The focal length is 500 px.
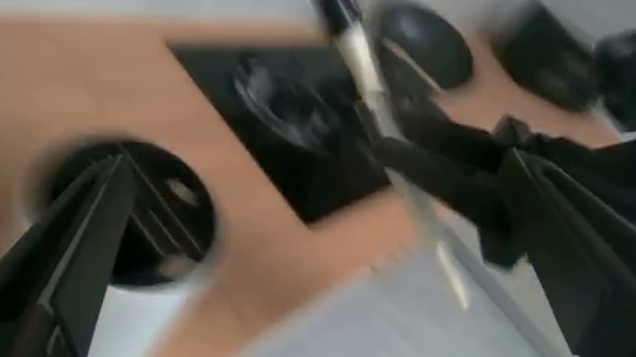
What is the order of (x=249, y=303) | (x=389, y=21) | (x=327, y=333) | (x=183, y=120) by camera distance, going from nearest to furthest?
(x=249, y=303) → (x=183, y=120) → (x=389, y=21) → (x=327, y=333)

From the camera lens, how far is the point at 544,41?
1.53 m

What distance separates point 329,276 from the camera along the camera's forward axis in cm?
64.7

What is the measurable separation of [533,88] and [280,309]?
1.30 meters

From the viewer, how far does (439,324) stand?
1762 mm

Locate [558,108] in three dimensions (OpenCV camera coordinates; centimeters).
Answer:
(76.4, -22.5, 164.3)

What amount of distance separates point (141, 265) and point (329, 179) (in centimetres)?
51.1

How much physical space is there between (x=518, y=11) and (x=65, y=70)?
157.8cm

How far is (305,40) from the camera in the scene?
1033 millimetres

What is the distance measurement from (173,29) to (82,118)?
282 millimetres

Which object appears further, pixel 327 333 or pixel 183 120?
pixel 327 333

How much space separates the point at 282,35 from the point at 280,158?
357 millimetres

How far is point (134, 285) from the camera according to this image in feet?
0.91

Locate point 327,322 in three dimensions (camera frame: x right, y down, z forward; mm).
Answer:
(27, 458, 1562)

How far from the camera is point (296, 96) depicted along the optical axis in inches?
34.33

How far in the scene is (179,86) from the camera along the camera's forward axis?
0.70m

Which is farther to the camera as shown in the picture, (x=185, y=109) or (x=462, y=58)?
(x=462, y=58)

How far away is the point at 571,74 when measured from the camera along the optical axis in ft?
5.00

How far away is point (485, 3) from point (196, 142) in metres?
1.21

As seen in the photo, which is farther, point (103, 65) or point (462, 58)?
point (462, 58)

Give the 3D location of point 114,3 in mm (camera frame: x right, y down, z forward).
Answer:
(-305, -261, 719)

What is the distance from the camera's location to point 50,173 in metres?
0.29

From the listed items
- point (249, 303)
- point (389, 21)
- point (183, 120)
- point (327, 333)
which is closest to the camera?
point (249, 303)
